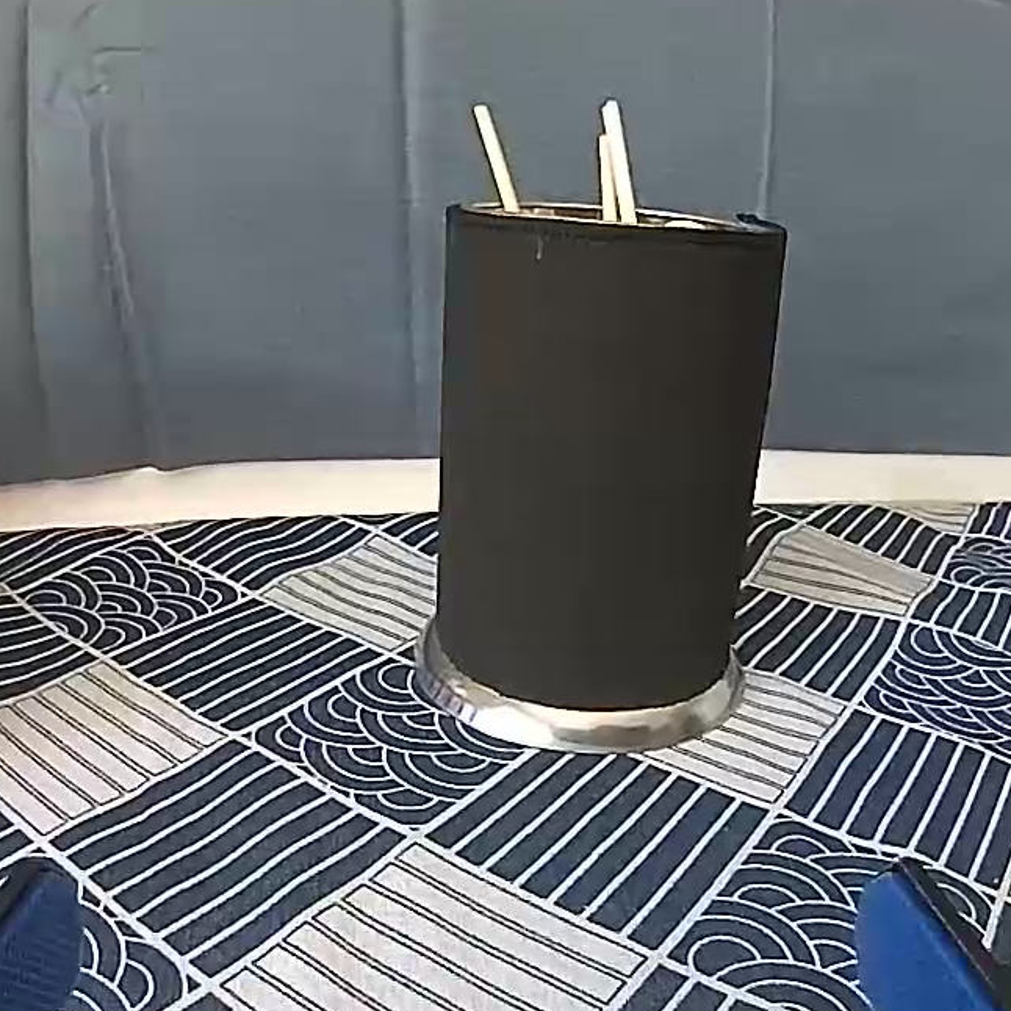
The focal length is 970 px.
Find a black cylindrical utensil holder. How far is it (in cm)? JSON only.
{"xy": [601, 354], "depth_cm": 25.2}
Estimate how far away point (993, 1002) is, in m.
0.076
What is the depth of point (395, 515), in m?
0.458
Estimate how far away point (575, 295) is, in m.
0.246
